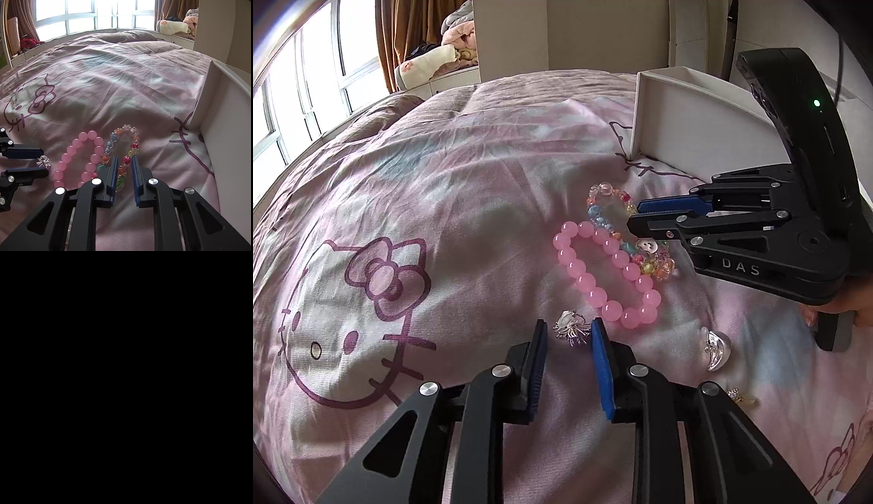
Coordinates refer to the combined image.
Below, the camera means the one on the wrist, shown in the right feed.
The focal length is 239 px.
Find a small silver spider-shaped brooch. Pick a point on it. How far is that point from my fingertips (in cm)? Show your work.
Where the fingertips would meet: pixel (565, 329), depth ~ 13.1 cm
Small silver spider-shaped brooch: pixel (571, 329), depth ~ 12.1 cm
Forward = object depth - fingertip depth = 12.1 - 13.1 = -1.0 cm
Right of the fingertips ~ 0.3 cm
Down from the fingertips ~ -0.2 cm
Total distance = sqrt(forward**2 + right**2 + down**2) = sqrt((-1.0)**2 + 0.3**2 + (-0.2)**2) = 1.1 cm
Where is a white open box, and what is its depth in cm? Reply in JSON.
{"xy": [699, 128], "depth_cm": 16.9}
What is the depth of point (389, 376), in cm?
8.6
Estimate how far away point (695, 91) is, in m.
0.139
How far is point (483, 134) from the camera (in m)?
0.235
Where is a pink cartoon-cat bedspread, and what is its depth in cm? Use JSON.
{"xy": [427, 174], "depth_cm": 18.9}
